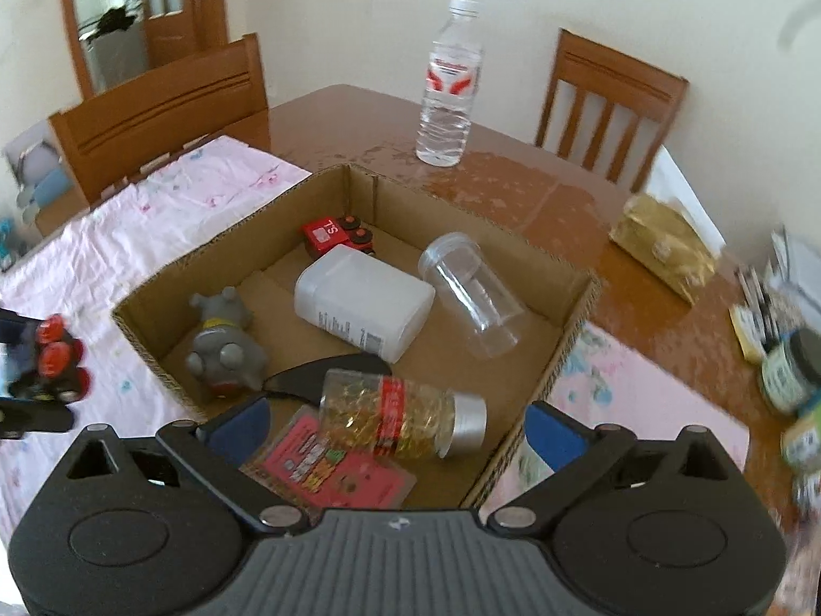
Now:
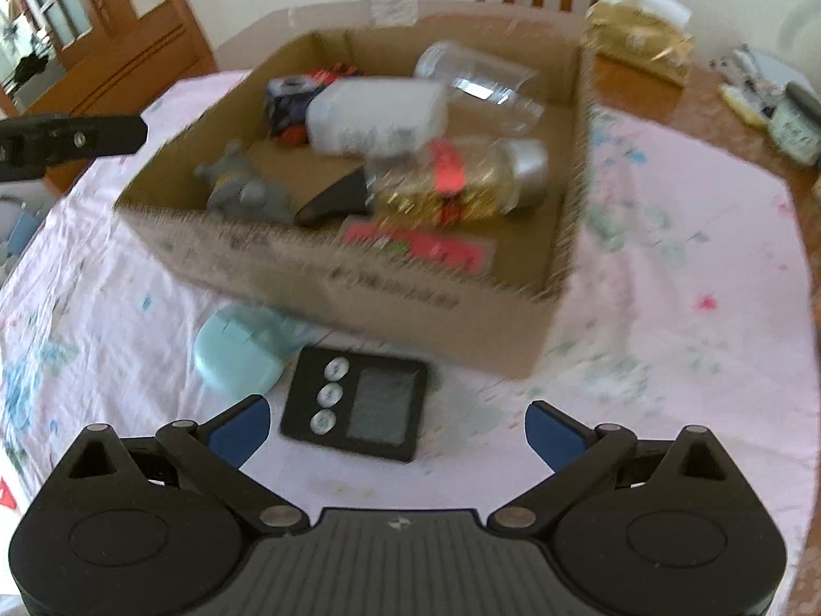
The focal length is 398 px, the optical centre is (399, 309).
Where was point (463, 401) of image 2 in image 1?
hidden
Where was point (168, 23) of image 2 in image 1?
[236, 65]
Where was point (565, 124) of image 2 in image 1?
[545, 348]
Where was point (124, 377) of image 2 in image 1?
hidden
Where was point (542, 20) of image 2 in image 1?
[584, 186]
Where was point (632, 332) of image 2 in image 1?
hidden
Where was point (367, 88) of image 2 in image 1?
[365, 273]
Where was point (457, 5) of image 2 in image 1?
[511, 145]
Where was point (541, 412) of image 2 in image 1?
on the gripper
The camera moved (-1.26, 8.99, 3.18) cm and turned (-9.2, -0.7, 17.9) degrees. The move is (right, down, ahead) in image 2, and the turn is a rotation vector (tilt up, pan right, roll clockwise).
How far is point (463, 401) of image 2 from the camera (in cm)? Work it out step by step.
Match in image 1: hidden, so can't triangulate
Depth ≈ 18.7 cm
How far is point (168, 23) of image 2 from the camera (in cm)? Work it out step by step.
Match in image 1: (236, 65)
Lens distortion: too large to triangulate
Depth ≈ 45.6 cm
